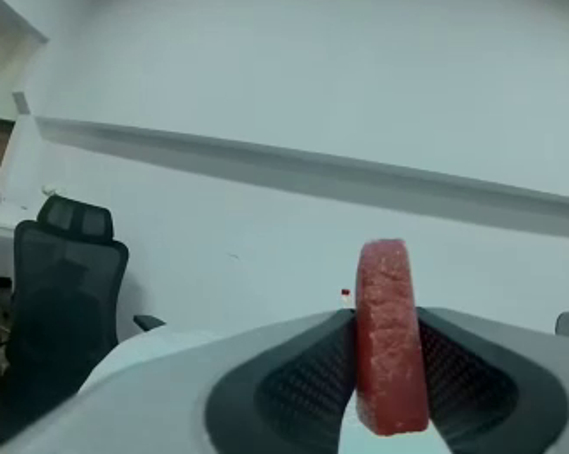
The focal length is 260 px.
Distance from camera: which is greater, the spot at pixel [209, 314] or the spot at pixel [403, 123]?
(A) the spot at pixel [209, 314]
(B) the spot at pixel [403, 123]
(A)
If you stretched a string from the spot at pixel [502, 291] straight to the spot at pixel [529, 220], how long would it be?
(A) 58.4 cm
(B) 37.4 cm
(B)
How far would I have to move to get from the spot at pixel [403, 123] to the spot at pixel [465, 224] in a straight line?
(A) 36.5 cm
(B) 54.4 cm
(B)
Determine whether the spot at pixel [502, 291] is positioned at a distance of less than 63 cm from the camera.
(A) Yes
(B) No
(B)
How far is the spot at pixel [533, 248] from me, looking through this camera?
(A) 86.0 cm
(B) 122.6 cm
(A)
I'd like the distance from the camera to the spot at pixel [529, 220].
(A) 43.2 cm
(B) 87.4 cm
(B)
